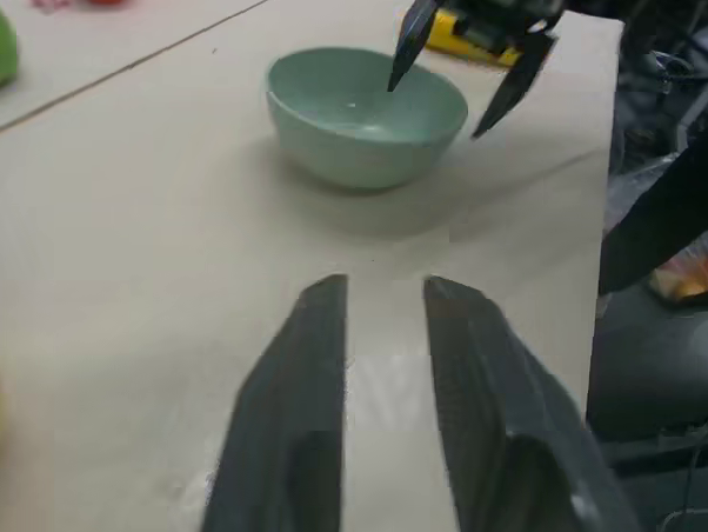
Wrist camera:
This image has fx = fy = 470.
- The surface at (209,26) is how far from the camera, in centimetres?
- 45.1 cm
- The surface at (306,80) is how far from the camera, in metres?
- 0.319 m
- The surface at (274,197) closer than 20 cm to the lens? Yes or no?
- No
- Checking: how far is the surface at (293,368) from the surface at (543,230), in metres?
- 0.271 m
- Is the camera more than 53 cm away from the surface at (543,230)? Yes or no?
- No
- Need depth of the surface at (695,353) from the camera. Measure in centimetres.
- 35.8 cm
